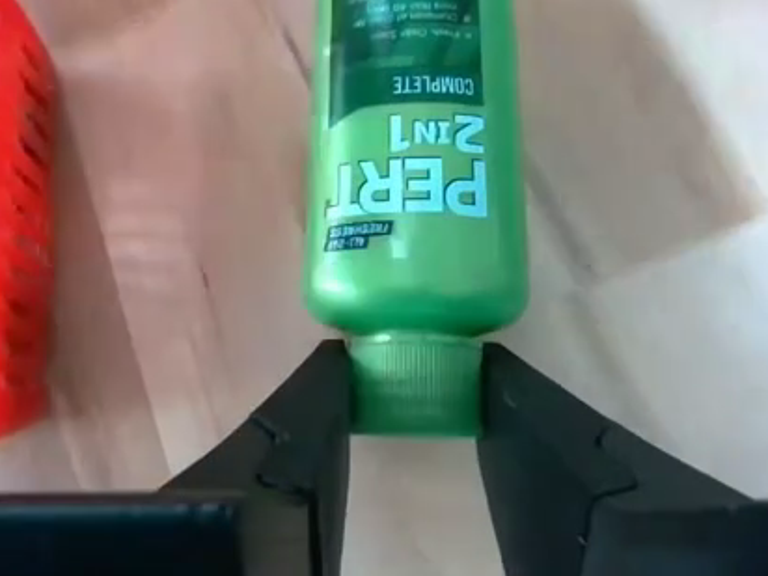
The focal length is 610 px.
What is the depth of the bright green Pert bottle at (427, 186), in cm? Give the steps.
True span ≈ 3.4 cm
Edges: (308, 186), (522, 186)
Span in pixels = 522 - 308 = 214 px
Depth = focal length × true span / span in pixels = 610 × 3.4 / 214 = 9.7 cm
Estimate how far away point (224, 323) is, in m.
0.116
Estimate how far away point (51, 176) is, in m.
0.127
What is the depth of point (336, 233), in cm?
9.1
